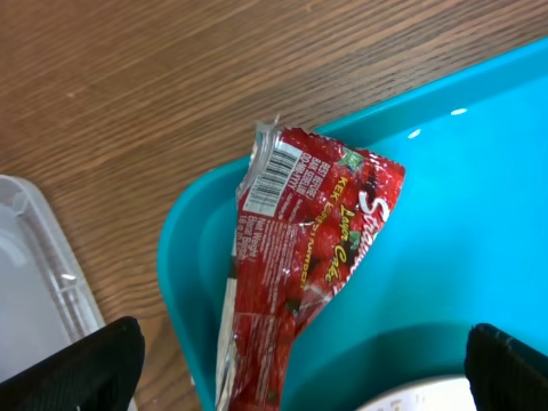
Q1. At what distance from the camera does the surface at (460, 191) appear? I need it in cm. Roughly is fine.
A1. 17 centimetres.

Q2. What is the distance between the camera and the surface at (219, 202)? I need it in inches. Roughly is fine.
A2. 7 inches.

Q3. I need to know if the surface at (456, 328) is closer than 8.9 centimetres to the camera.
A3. No.

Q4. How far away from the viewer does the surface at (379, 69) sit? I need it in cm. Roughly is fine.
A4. 18 centimetres.

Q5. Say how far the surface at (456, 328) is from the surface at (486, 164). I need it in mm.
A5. 79 millimetres.

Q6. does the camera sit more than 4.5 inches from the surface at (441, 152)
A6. Yes.

